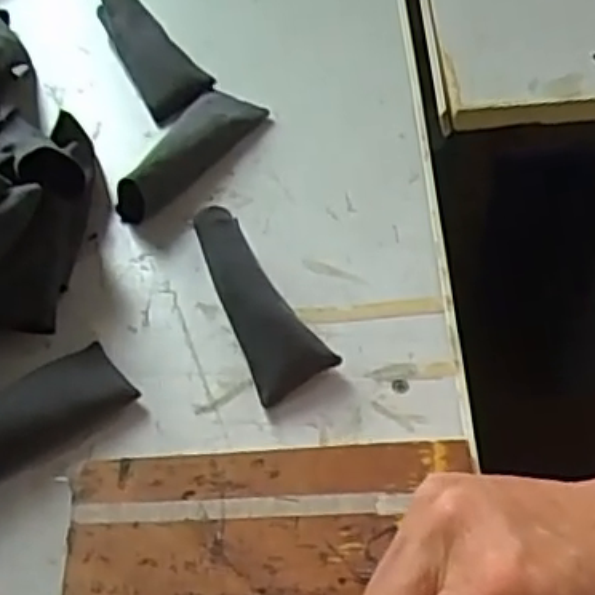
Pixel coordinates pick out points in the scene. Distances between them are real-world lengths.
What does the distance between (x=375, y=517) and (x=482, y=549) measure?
0.183 meters

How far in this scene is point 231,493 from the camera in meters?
0.398

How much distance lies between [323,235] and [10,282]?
0.165m

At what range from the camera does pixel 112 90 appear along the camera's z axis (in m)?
0.579

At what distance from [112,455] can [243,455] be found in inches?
2.42

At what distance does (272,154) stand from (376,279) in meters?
0.109

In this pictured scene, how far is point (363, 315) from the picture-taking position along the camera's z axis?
463 mm

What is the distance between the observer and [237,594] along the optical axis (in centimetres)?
37.3

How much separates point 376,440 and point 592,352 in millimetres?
636

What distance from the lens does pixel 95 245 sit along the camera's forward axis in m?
0.509

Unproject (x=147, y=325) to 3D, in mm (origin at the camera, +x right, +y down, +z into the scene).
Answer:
(-78, 15, 472)

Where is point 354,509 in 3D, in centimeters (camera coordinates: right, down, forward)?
(2.4, 9.1, 39.0)

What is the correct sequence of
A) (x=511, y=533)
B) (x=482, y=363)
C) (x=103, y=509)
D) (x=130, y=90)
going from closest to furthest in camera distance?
(x=511, y=533)
(x=103, y=509)
(x=130, y=90)
(x=482, y=363)

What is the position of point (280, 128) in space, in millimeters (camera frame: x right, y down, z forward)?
(-10, -101, 542)

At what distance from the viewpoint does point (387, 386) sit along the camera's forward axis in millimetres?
438

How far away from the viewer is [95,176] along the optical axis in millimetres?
524

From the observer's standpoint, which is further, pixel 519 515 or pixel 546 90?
pixel 546 90

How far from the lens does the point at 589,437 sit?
1056 millimetres

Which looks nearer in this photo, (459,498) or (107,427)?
(459,498)

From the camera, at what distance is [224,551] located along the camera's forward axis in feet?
1.262

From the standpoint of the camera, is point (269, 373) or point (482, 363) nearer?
point (269, 373)

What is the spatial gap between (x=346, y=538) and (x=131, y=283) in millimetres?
190

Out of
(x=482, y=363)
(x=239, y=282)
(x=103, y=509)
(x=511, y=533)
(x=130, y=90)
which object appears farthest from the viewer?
(x=482, y=363)
